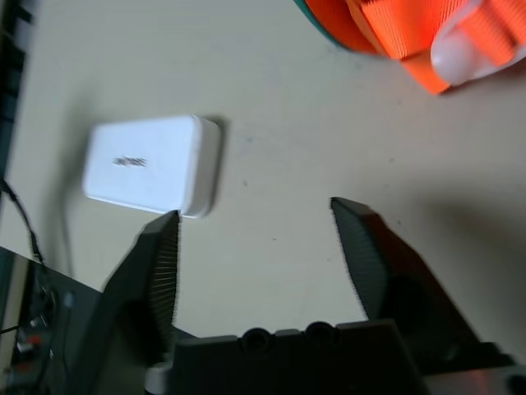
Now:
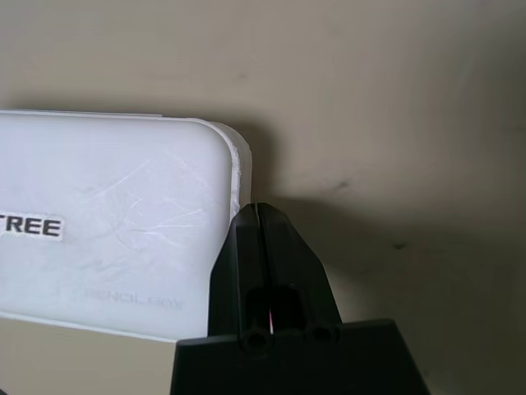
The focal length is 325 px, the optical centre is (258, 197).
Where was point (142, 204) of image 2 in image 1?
[162, 144]
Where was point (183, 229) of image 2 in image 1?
[176, 149]
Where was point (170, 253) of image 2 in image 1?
[171, 160]
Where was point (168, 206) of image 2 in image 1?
[171, 142]
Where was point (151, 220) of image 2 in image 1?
[165, 149]
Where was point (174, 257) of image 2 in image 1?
[172, 161]
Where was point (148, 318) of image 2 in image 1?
[162, 190]
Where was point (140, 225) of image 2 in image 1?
[161, 152]
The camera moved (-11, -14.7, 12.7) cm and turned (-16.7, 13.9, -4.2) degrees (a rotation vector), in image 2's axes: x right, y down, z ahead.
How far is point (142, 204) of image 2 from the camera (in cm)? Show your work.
In image 1: (162, 144)
Lens distortion: small
Corrected for the turn = (162, 144) rotated by (16.7, -13.9, 4.2) degrees = (60, 13)
Disparity in y = 13 - 204 = -191 px
Pixels from centre = 13 - 197 = -184 px
Depth = (focal length * move down - pixels from centre * move ahead) / disparity = (325 * (-14.7) - (-184) * 12.7) / (-191) = (-4777.5 - (-2336.8)) / (-191) = -2440.7 / (-191) = 12.8 cm
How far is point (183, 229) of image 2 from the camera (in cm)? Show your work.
In image 1: (176, 149)
Lens distortion: small
Corrected for the turn = (176, 149) rotated by (16.7, -13.9, 4.2) degrees = (79, 23)
Disparity in y = 23 - 229 = -206 px
Pixels from centre = 23 - 197 = -174 px
Depth = (focal length * move down - pixels from centre * move ahead) / disparity = (325 * (-14.7) - (-174) * 12.7) / (-206) = (-4777.5 - (-2209.8)) / (-206) = -2567.7 / (-206) = 12.5 cm
